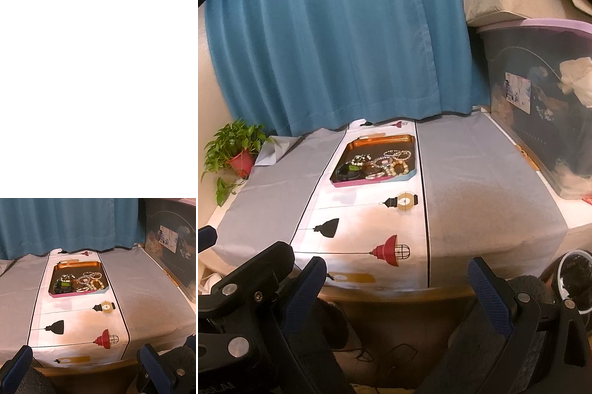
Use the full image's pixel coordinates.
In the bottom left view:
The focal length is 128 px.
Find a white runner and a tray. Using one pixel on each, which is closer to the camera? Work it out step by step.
White runner: at (74, 325), depth: about 41.8 cm
Tray: at (76, 265), depth: about 67.8 cm
Comparison: 41.8 < 67.8
Answer: white runner
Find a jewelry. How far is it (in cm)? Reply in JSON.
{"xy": [85, 283], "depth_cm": 55.6}
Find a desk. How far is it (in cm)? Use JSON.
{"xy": [145, 296], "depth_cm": 49.0}
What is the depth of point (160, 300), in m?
0.469
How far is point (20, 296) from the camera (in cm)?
53.6
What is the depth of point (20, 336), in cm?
39.7
